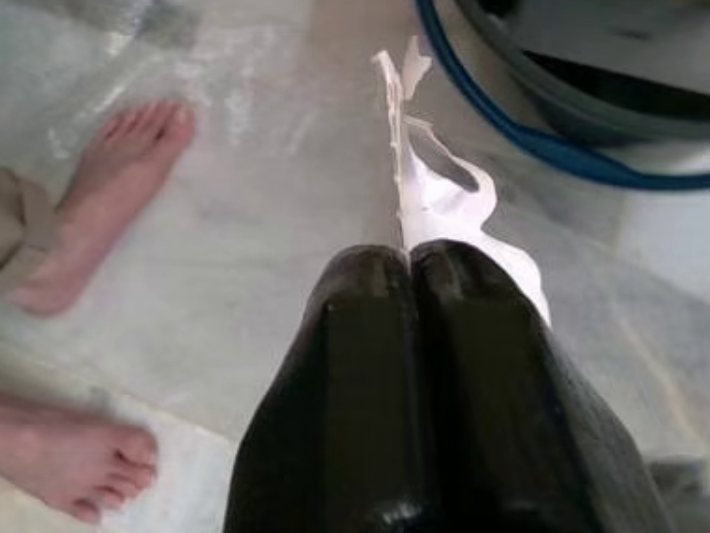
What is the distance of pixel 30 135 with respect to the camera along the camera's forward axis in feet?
2.460

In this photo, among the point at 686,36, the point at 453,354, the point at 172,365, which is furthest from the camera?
the point at 172,365

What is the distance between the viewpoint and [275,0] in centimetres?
71.6

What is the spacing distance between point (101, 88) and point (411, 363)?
74.2cm

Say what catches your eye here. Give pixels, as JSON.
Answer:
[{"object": "torn white paper scrap", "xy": [428, 184]}]

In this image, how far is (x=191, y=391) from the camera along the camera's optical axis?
2.300 feet

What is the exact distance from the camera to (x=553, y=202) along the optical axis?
0.660m

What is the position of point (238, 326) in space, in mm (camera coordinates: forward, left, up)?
(700, 107, -54)

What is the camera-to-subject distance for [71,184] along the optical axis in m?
0.702

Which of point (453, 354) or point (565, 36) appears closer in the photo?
point (453, 354)

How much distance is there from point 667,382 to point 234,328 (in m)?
0.377

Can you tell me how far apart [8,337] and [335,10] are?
17.58 inches

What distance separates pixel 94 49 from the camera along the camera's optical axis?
74.3cm

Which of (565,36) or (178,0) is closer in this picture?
(565,36)

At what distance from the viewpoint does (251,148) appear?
2.335 feet

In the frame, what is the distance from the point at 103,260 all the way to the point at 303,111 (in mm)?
240

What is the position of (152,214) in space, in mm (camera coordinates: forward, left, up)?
(723, 194, 51)

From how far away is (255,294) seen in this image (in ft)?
2.297
